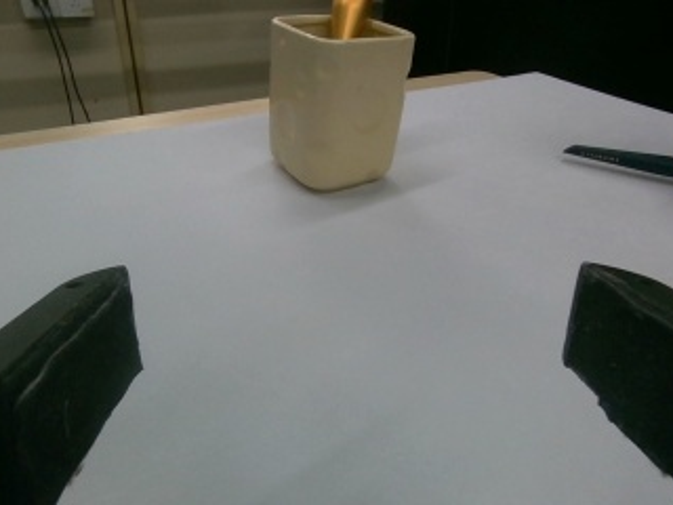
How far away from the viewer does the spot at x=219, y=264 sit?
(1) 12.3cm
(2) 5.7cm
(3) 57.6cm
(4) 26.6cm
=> 4
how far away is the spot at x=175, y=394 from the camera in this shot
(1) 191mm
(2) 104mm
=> 1
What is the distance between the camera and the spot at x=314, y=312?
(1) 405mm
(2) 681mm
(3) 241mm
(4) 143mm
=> 3
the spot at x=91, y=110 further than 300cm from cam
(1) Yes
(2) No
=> 2
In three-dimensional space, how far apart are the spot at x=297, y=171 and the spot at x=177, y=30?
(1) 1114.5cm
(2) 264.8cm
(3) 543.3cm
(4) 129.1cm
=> 4
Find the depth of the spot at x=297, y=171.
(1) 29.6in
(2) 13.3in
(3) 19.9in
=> 2
